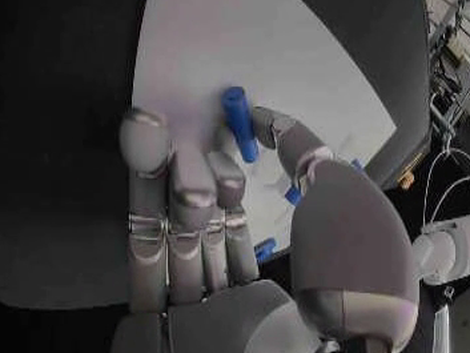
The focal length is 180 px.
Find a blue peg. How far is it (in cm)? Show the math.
Position in the image: (241, 121)
Edges: (230, 88), (252, 161)
Apparent size = √((252 - 230)² + (161 - 88)²) = 76 px
True size ≈ 5.2 cm
Distance = focal length · true size / apparent size = 180 · 5.2 / 76 = 12.3 cm
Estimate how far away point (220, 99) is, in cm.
10.9
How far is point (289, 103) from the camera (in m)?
0.14
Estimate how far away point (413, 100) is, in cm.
24.2
